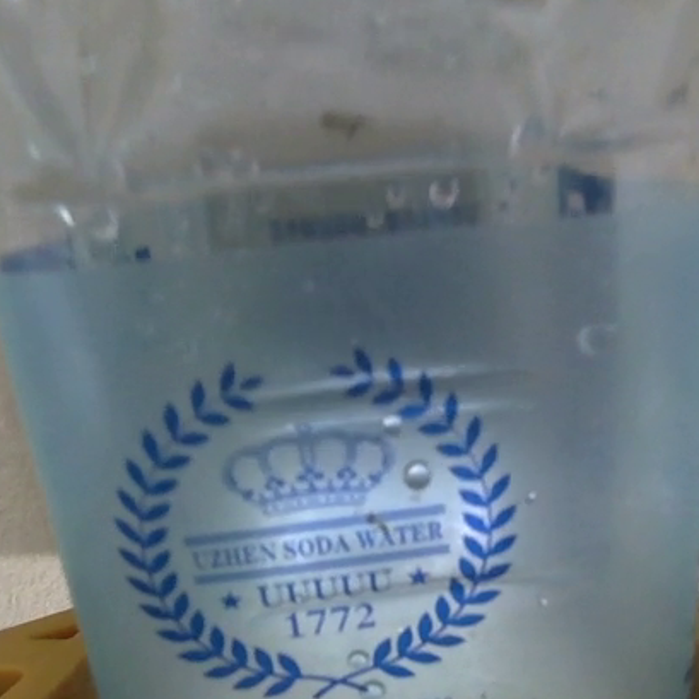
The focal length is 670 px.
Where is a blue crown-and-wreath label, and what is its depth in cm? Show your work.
Pixel: (310, 479)
Opposite edges: (118, 550), (512, 502)
Span in pixels = √((512 - 118)² + (550 - 502)²) = 397 px
Real span ≈ 3.5 cm
Distance from the camera = focal length · real span / span in pixels = 670 · 3.5 / 397 = 5.9 cm
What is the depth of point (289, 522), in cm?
5.8
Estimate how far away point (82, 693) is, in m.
0.072
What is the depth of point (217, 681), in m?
0.060
